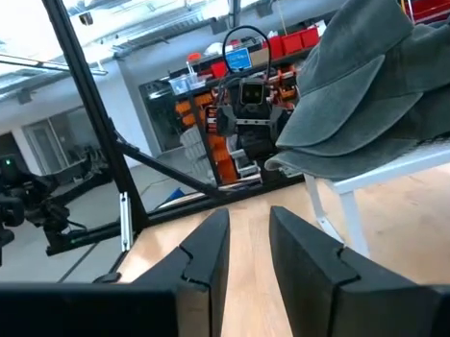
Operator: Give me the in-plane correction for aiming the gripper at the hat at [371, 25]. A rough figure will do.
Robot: 15cm right and 8cm up.
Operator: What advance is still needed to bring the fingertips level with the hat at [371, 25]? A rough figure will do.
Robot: 26cm.
